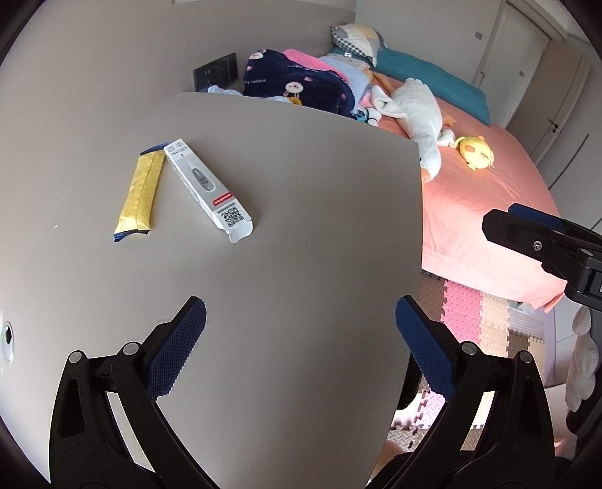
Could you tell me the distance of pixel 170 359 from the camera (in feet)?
0.224

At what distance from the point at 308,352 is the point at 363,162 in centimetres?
24.0

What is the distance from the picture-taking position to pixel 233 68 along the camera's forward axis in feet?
1.646

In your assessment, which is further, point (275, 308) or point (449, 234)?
point (449, 234)

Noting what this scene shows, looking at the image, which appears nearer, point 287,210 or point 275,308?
point 275,308

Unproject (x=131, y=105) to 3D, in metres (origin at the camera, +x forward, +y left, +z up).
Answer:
(0.282, 0.311, 0.243)

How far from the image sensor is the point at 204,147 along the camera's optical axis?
0.280 m

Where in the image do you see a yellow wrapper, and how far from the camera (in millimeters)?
(140, 195), 203 millimeters

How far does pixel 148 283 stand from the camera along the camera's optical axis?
0.177 meters

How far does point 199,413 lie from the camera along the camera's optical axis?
0.127m

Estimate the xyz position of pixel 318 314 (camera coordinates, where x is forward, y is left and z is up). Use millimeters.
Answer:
(182, -14, -61)

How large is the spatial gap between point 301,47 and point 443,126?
86.0 cm

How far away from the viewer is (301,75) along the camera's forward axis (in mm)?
483

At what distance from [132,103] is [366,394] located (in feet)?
1.750

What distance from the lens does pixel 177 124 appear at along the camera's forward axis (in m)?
0.311

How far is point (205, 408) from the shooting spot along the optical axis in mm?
130

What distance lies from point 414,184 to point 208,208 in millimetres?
255

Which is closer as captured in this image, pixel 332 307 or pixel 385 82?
pixel 332 307

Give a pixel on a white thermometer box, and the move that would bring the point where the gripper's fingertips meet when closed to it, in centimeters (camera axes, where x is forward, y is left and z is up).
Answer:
(207,193), offset (7.2, 8.9, 7.8)
